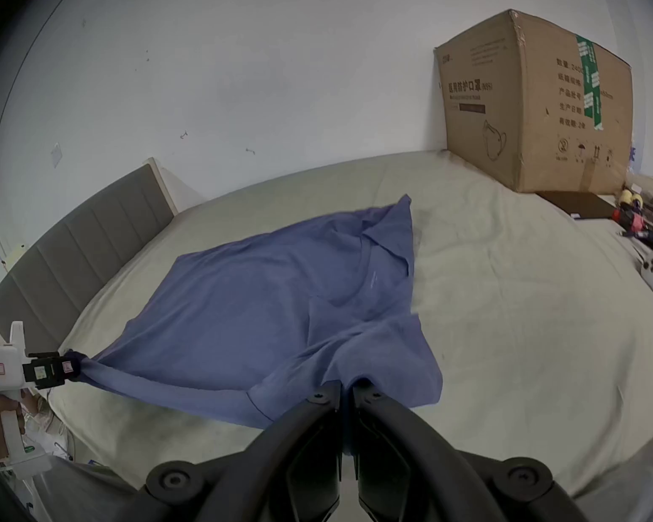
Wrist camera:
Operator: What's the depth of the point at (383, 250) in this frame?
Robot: 36.3cm
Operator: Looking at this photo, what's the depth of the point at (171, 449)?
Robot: 18.6cm
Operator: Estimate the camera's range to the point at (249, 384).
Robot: 24.6cm
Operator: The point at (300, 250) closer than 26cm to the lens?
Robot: No
